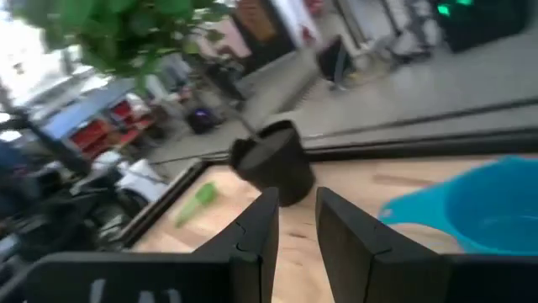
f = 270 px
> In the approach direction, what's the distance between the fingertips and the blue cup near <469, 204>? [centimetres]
Close to 7.6cm.
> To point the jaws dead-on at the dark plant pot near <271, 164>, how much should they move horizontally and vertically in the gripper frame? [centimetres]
Go 1.0cm to the left and 9.5cm down.
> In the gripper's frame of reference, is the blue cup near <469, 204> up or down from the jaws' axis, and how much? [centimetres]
It's 4.9cm down in the gripper's frame.
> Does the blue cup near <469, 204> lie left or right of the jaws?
right
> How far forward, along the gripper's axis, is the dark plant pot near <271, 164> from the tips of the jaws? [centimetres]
About 25.9cm, forward only.
